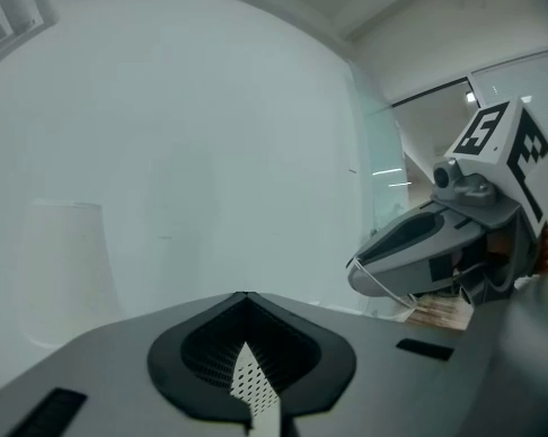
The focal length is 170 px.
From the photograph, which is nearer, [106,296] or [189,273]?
[106,296]

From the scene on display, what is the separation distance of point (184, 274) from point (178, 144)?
18.12 inches

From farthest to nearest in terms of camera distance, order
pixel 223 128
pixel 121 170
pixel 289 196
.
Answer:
pixel 289 196
pixel 223 128
pixel 121 170

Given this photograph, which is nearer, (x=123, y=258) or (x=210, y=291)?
(x=123, y=258)

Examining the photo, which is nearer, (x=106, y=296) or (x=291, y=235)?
(x=106, y=296)

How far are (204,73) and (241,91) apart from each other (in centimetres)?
18.2

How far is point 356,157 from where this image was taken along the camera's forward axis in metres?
1.110

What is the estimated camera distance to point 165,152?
0.479m

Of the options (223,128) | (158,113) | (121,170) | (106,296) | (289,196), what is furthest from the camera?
(289,196)

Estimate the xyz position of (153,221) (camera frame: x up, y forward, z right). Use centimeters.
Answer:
(-1.3, 46.6, -38.5)

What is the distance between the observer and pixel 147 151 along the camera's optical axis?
0.445 m

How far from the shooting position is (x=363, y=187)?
113.5 cm

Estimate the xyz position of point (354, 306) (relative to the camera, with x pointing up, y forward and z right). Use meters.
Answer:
(-0.622, 1.120, 0.582)

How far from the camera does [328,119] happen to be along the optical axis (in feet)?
3.135

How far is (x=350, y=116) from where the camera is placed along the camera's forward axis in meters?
1.104

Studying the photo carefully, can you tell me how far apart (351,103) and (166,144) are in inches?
52.68

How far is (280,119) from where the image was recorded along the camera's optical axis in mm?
748

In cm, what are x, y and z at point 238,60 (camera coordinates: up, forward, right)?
(77.0, 62.2, -14.1)

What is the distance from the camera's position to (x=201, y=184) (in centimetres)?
55.3

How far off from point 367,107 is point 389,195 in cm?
73.5

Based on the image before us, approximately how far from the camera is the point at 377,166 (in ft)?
3.981

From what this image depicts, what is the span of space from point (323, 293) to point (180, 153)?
963mm

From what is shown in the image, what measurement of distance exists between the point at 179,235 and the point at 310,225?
0.594 meters
